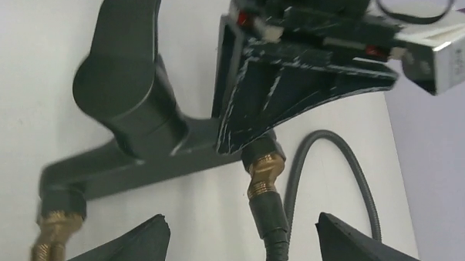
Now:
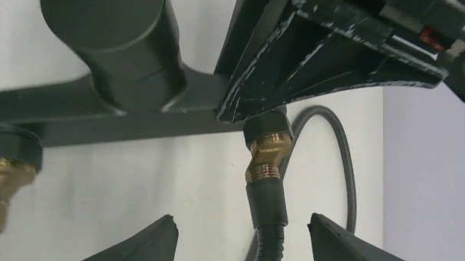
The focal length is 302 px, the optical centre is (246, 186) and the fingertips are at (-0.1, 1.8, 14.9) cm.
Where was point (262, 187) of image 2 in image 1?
[262, 200]
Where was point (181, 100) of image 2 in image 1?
[186, 143]
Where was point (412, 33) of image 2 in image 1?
[359, 51]
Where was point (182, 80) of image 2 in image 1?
[184, 127]
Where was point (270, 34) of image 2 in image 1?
[235, 78]
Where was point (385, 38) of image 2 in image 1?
[329, 60]
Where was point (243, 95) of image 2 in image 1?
[232, 129]
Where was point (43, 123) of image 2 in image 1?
[85, 181]
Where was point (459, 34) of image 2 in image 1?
[393, 43]
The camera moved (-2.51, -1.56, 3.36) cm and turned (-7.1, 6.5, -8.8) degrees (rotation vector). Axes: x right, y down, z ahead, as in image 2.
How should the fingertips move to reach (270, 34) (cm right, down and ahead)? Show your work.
In image 1: (235, 78)
Lens distortion: small
With the camera's turn undone = (235, 78) rotated by (7.1, -6.5, 8.8) degrees = (220, 29)
Parallax in x = 220 − 270 = -50 px
Pixels from centre = 220 − 246 = -26 px
Depth = (focal length × move right − pixels from centre × move ahead) / parallax = (302 × (-2.51) − (-26) × 3.36) / (-50) = (-758.02 − (-87.36)) / (-50) = -670.66 / (-50) = 13.4 cm
Right of the camera = (x − centre x) × depth / focal length = (270 − 246) × 13.4 / 302 = 1.1 cm
Down from the camera = (y − centre y) × depth / focal length = (34 − 186) × 13.4 / 302 = -6.7 cm
From the fingertips = (right, down, depth) − fingertips = (1.1, -6.7, 13.4) − (-0.1, 1.8, 14.9) = (1.2, -8.5, -1.5) cm
Between the fingers? no
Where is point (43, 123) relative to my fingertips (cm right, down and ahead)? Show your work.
In image 1: (85, 181)
Lens distortion: small, but the point shifts too little to triangulate reliably
Depth ≈ 16.5 cm
Right of the camera = (x − centre x) × depth / focal length = (43 − 246) × 16.5 / 302 = -11.1 cm
Down from the camera = (y − centre y) × depth / focal length = (123 − 186) × 16.5 / 302 = -3.4 cm
From the fingertips = (right, down, depth) − fingertips = (-11.1, -3.4, 16.5) − (-0.1, 1.8, 14.9) = (-11.0, -5.2, 1.6) cm
Between the fingers? no
